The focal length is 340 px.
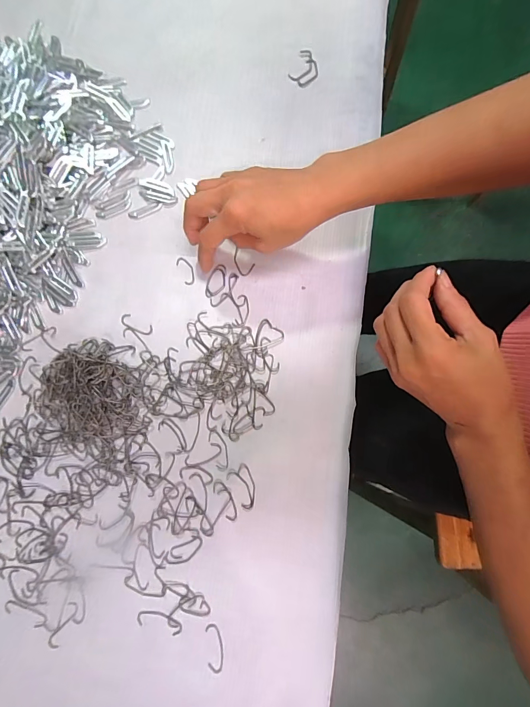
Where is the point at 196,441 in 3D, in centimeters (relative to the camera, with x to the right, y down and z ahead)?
(-6.7, 8.5, 33.1)

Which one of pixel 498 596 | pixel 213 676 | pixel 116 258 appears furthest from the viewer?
pixel 116 258

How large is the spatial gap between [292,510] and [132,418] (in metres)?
0.175

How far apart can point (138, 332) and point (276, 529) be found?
234 mm

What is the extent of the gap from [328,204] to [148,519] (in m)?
0.319

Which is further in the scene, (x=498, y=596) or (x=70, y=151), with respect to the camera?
(x=70, y=151)

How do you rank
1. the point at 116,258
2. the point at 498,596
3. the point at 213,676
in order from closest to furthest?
the point at 498,596
the point at 213,676
the point at 116,258

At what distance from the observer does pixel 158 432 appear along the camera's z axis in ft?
1.095

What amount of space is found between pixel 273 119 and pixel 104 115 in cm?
19.3

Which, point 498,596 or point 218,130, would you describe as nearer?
point 498,596

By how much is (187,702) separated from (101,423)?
25.2 centimetres

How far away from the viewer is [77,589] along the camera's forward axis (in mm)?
310

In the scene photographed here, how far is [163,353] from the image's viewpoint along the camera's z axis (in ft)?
1.141

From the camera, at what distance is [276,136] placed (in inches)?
15.24

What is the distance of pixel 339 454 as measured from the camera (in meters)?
0.317

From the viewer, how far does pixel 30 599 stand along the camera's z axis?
307 mm

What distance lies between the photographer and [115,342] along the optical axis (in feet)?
1.148

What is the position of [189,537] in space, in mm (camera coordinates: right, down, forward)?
(-69, 168, 313)

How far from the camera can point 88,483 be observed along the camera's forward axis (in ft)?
1.063

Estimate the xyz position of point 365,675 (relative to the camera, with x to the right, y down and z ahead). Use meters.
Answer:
(0.288, 0.918, 0.975)

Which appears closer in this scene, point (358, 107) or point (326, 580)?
point (326, 580)

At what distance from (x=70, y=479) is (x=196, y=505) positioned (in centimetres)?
12.3

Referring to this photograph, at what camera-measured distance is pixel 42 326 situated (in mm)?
355
